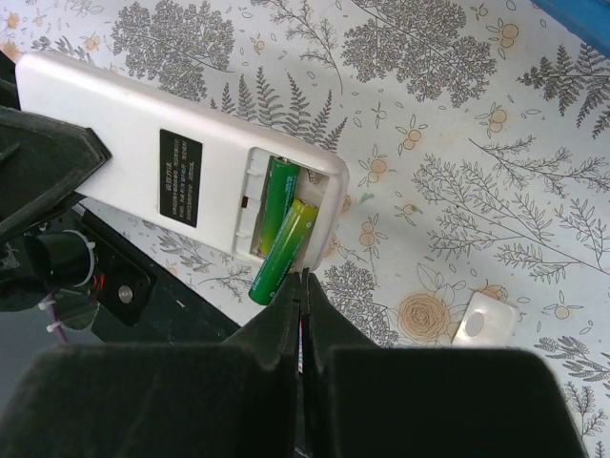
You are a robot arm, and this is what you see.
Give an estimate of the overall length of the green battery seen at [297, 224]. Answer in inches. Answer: The estimated length of the green battery seen at [297, 224] is 1.6 inches.
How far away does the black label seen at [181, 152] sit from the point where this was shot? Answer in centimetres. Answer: Looking through the camera, the black label seen at [181, 152] is about 13.3 centimetres away.
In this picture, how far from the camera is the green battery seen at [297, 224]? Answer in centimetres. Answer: Relative to the camera, the green battery seen at [297, 224] sits at a depth of 13.2 centimetres.
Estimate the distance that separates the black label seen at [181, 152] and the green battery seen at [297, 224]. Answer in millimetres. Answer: distance from the black label seen at [181, 152] to the green battery seen at [297, 224] is roughly 49 millimetres
